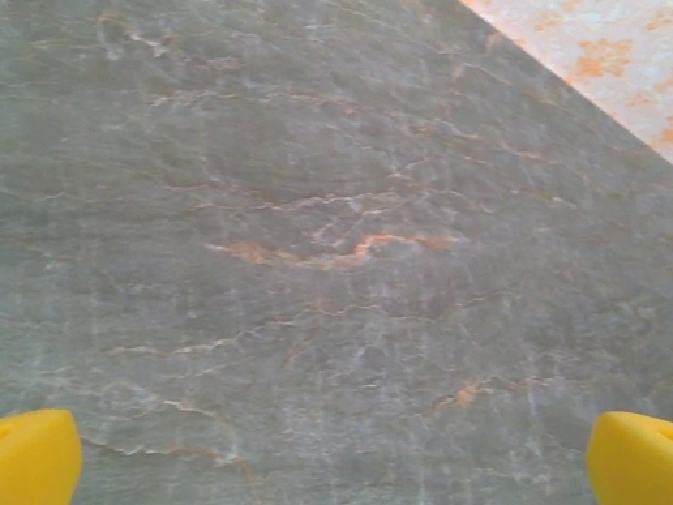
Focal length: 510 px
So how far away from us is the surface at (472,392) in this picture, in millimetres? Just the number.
329
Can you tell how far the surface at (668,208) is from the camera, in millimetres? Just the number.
556
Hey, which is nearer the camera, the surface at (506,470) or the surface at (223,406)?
surface at (223,406)
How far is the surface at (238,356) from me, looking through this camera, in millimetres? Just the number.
254
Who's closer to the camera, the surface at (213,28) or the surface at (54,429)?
surface at (54,429)
